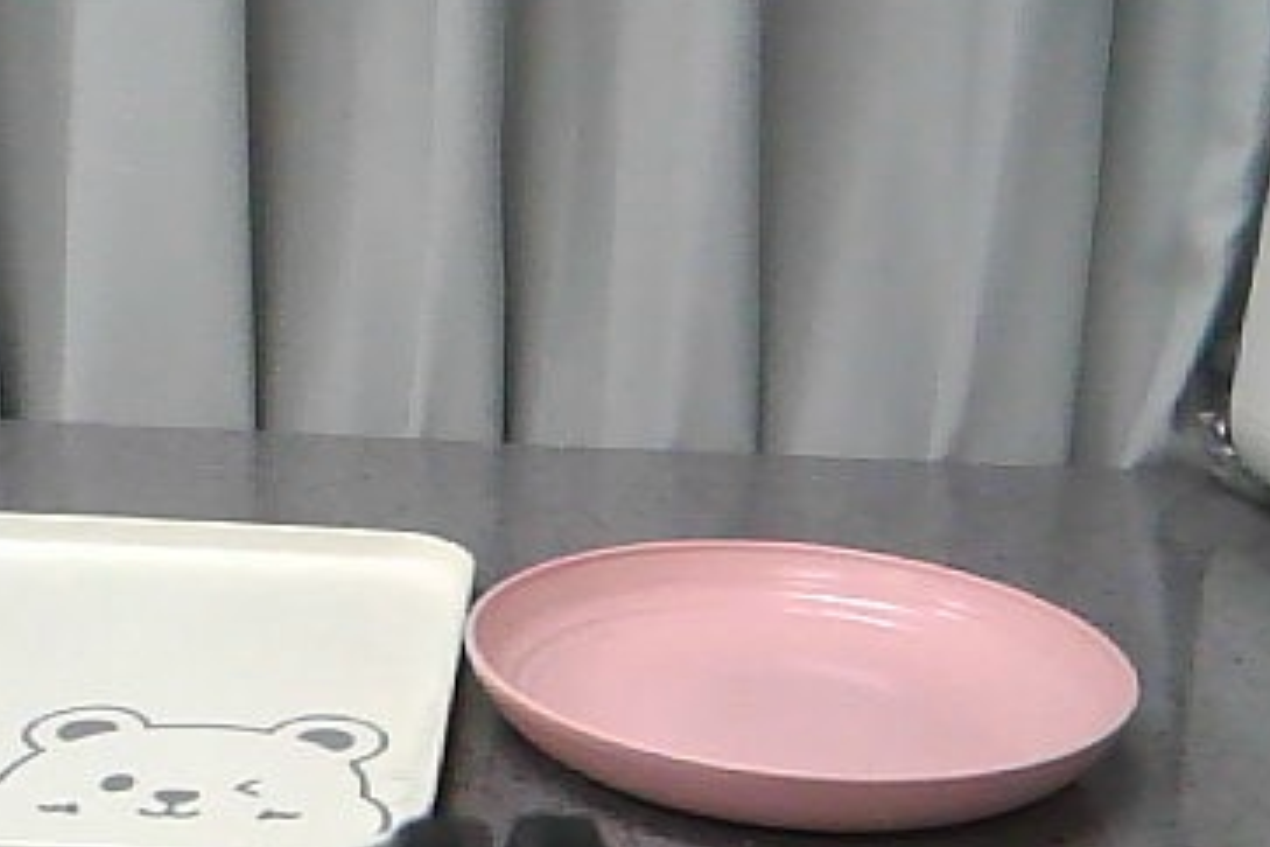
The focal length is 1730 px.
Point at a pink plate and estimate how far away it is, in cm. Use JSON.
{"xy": [795, 687], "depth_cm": 55.1}
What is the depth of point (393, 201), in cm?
86.6
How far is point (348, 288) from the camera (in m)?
0.885
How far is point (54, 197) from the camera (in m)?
0.877
